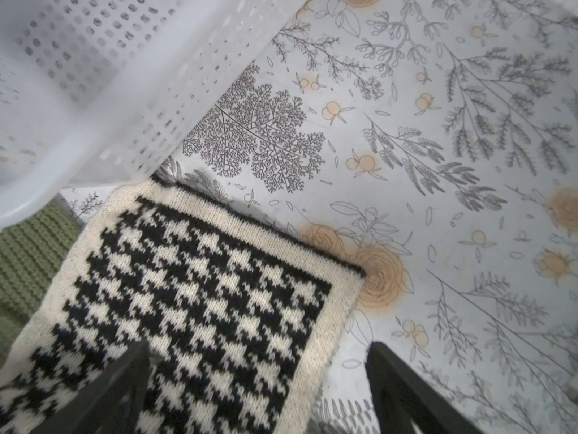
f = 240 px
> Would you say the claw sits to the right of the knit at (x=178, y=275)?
yes
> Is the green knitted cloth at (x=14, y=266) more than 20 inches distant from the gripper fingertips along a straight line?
no
